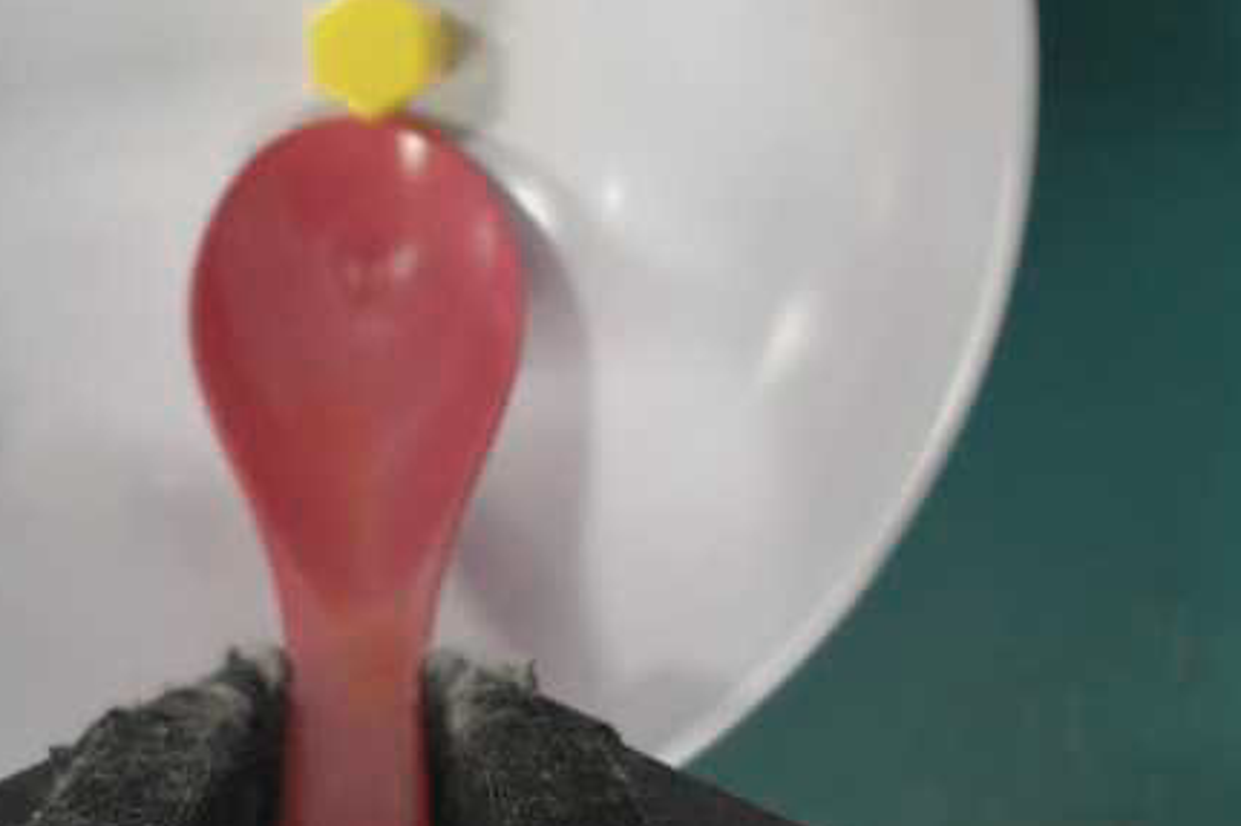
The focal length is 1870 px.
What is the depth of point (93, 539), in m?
0.231
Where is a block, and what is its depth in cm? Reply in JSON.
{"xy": [372, 47], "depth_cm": 21.7}
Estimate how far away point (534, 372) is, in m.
0.229
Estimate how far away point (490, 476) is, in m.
0.228
